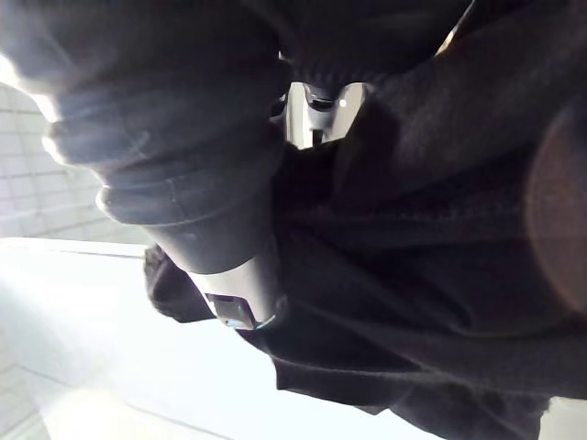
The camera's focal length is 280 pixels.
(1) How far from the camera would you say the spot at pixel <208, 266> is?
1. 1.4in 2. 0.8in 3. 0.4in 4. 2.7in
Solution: 4. 2.7in
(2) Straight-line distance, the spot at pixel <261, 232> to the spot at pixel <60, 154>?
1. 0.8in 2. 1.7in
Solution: 2. 1.7in
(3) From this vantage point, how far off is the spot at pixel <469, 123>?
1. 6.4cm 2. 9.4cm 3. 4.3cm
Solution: 1. 6.4cm
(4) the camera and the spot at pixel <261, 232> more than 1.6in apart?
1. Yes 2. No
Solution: 1. Yes
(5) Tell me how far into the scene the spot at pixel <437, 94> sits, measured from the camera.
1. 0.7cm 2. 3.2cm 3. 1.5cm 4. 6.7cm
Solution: 4. 6.7cm
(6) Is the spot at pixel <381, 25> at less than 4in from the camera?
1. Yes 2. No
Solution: 1. Yes
